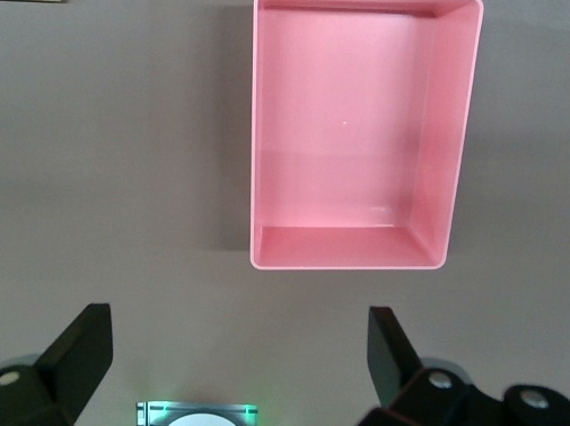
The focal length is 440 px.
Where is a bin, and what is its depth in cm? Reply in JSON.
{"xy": [457, 133], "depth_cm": 49.8}
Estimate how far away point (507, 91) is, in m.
0.580
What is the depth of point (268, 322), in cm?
66.5
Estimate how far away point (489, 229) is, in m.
0.636
